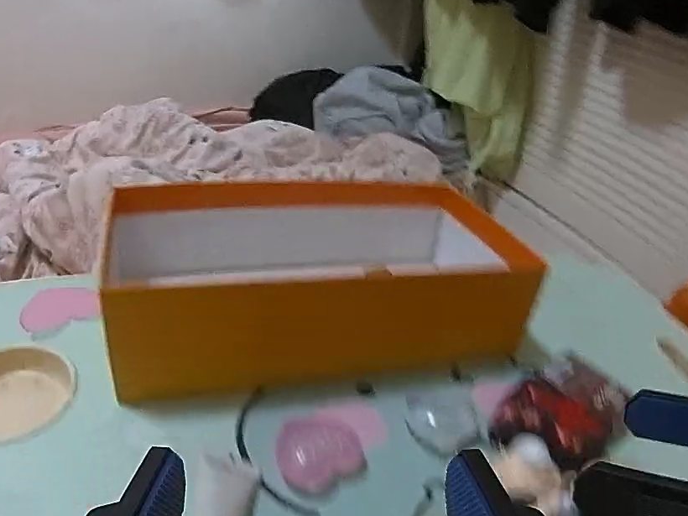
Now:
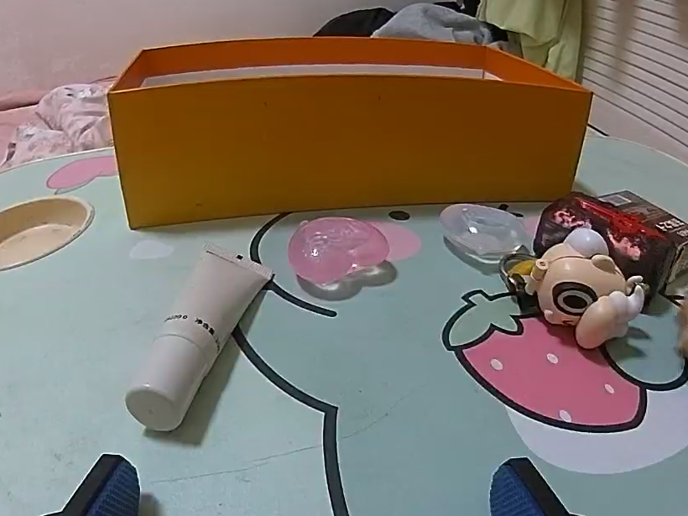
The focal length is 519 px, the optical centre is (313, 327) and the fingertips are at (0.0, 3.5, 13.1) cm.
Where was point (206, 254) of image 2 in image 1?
[206, 462]
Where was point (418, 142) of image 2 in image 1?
[386, 328]
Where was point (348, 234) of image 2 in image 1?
[328, 440]
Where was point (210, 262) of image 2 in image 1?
[212, 474]
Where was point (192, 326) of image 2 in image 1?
out of view
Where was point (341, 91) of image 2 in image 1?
[324, 293]
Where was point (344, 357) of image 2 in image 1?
out of view
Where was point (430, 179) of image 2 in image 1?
[394, 355]
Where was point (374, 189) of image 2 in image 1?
[343, 366]
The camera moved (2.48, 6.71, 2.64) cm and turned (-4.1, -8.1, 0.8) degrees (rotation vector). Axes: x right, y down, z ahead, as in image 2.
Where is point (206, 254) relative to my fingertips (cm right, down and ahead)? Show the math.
Match in image 1: (206, 462)
Lens distortion: small
With the camera's turn undone = (206, 462) rotated by (4.1, 8.1, -0.8) degrees = (283, 422)
Shift in y = 422 - 254 = 168 px
Pixels from centre = 422 - 327 = 95 px
Depth = (focal length * move down - pixels from centre * move ahead) / shift = (519 * 6.71 - 95 * 2.64) / 168 = (3482.49 - 250.8) / 168 = 3231.69 / 168 = 19.2 cm
Right of the camera = (x - centre x) * depth / focal length = (206 - 313) * 19.2 / 519 = -4.0 cm
Down from the camera = (y - centre y) * depth / focal length = (254 - 327) * 19.2 / 519 = -2.7 cm
From the fingertips = (right, down, depth) - fingertips = (-4.0, -2.7, 19.2) - (0.0, 3.5, 13.1) = (-4.0, -6.2, 6.1) cm
Is that point where the fingertips would close? no
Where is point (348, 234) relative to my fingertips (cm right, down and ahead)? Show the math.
Match in image 1: (328, 440)
Lens distortion: small
With the camera's turn undone = (328, 440) rotated by (4.1, 8.1, -0.8) degrees = (403, 402)
Shift in y = 402 - 234 = 168 px
Pixels from centre = 402 - 327 = 75 px
Depth = (focal length * move down - pixels from centre * move ahead) / shift = (519 * 6.71 - 75 * 2.64) / 168 = (3482.49 - 198) / 168 = 3284.49 / 168 = 19.6 cm
Right of the camera = (x - centre x) * depth / focal length = (348 - 313) * 19.6 / 519 = 1.3 cm
Down from the camera = (y - centre y) * depth / focal length = (234 - 327) * 19.6 / 519 = -3.5 cm
From the fingertips = (right, down, depth) - fingertips = (1.3, -3.5, 19.6) - (0.0, 3.5, 13.1) = (1.3, -7.0, 6.5) cm
Is that point where the fingertips would close? no
